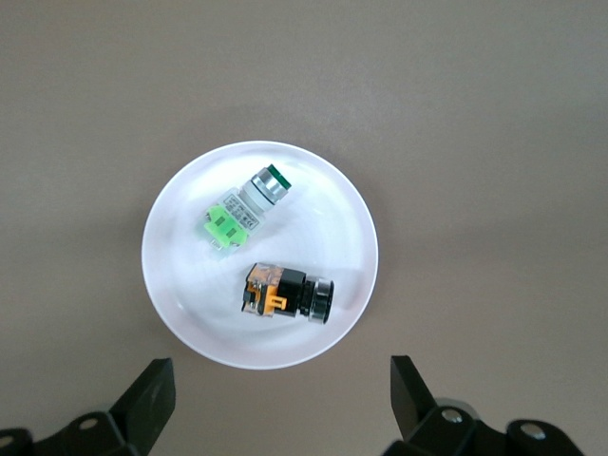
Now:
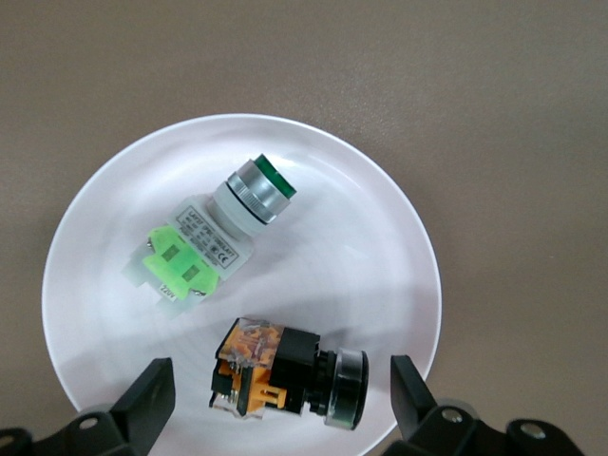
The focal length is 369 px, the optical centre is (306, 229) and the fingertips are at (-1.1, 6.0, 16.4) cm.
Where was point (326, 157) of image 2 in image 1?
[309, 164]
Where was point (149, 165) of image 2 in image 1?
[203, 170]
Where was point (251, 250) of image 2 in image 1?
[265, 220]
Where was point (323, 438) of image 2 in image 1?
[307, 338]
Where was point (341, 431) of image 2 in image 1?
[317, 326]
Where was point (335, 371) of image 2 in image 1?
[314, 291]
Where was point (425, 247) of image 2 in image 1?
[368, 220]
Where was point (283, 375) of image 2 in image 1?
[284, 291]
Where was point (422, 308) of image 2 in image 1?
[367, 256]
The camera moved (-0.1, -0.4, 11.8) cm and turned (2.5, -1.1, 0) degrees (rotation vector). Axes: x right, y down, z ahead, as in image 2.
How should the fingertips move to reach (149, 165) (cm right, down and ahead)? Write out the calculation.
Same point in image 1: (203, 170)
Lens distortion: small
With the camera's turn undone = (203, 170) rotated by (-2.5, 1.1, 0) degrees = (211, 187)
Parallax in x = 211 - 149 = 62 px
Pixels from centre = 211 - 306 = -95 px
Depth = (focal length * move right - pixels from centre * move ahead) / parallax = (369 * (-0.1) - (-95) * 11.8) / 62 = (-36.9 - (-1121)) / 62 = 1084.1 / 62 = 17.5 cm
Right of the camera = (x - centre x) * depth / focal length = (149 - 306) * 17.5 / 369 = -7.4 cm
Down from the camera = (y - centre y) * depth / focal length = (165 - 229) * 17.5 / 369 = -3.0 cm
From the fingertips = (right, down, depth) - fingertips = (-7.4, -3.0, 17.5) - (-1.1, 6.0, 16.4) = (-6.3, -9.0, 1.1) cm
Would the fingertips close on that exact spot? no
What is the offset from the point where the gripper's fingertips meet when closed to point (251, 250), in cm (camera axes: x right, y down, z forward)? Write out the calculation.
Same point in image 1: (265, 220)
Lens distortion: small
With the camera's turn undone = (265, 220) rotated by (-2.5, 1.1, 0) degrees = (272, 236)
Parallax in x = 272 - 251 = 21 px
Pixels from centre = 272 - 306 = -34 px
Depth = (focal length * move right - pixels from centre * move ahead) / parallax = (369 * (-0.1) - (-34) * 11.8) / 21 = (-36.9 - (-401.2)) / 21 = 364.3 / 21 = 17.3 cm
Right of the camera = (x - centre x) * depth / focal length = (251 - 306) * 17.3 / 369 = -2.6 cm
Down from the camera = (y - centre y) * depth / focal length = (250 - 229) * 17.3 / 369 = 1.0 cm
From the fingertips = (right, down, depth) - fingertips = (-2.6, 1.0, 17.3) - (-1.1, 6.0, 16.4) = (-1.5, -5.0, 0.9) cm
Would the fingertips close on that exact spot? no
